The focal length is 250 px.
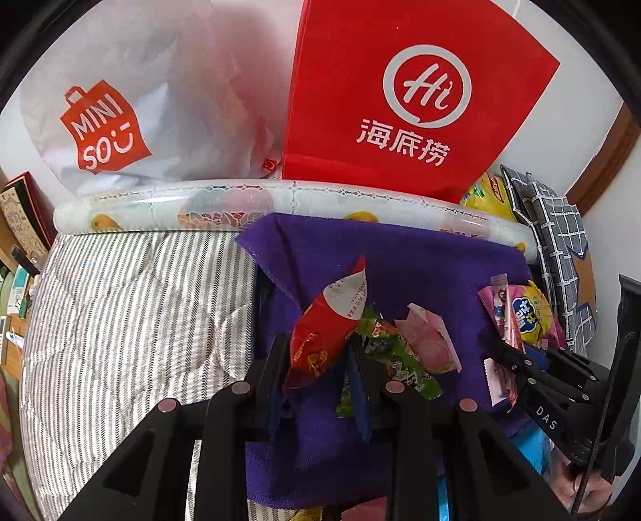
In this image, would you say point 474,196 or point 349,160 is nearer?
point 349,160

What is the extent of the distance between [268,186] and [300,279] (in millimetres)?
79

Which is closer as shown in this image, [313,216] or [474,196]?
[313,216]

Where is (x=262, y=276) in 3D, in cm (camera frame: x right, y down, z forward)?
(-3.8, -0.1, 16.8)

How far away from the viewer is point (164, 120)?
129 mm

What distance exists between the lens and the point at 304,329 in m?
0.098

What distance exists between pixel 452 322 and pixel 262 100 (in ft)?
1.005

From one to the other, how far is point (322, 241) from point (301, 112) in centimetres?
11.6

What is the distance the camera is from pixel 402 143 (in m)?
0.200

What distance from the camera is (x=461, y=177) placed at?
0.225m

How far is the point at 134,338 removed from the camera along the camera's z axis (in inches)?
6.09

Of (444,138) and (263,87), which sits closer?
(444,138)

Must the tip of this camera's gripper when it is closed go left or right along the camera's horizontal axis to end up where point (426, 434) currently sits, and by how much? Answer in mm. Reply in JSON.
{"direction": "right", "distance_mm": 29}

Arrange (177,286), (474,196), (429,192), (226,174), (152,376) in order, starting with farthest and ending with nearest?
(474,196) → (429,192) → (226,174) → (177,286) → (152,376)

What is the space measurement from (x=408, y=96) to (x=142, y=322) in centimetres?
29.0

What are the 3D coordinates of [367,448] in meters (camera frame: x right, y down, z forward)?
(0.036, 0.122, 0.144)

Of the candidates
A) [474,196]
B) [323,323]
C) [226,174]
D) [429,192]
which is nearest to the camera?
[323,323]

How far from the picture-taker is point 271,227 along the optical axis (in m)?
0.182

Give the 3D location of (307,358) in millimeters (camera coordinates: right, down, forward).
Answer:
(-4, 32, 94)

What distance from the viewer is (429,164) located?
21.7 cm

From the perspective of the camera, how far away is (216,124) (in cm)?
16.4

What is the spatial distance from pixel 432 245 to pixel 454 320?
0.258ft

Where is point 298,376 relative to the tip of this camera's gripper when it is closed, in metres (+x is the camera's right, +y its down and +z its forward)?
(-0.007, 0.007, -0.032)

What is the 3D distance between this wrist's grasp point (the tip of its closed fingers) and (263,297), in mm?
53

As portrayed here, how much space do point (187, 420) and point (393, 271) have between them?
0.670 ft

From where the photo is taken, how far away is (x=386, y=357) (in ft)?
0.438

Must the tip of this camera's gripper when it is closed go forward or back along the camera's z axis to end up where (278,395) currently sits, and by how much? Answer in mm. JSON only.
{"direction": "back", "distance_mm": 53}
